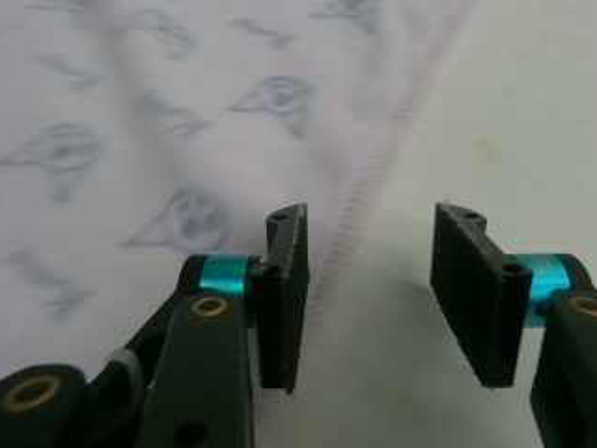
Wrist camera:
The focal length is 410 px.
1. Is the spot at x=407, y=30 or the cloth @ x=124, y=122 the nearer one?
That would be the cloth @ x=124, y=122.
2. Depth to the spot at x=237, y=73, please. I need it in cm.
Roughly 15.2 cm from the viewpoint.
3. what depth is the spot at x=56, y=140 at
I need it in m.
0.137 m.
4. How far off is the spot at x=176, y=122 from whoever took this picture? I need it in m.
Estimated at 0.140 m.
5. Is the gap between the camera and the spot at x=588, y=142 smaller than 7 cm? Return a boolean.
false
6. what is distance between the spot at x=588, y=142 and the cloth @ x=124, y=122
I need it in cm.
~16.0 cm
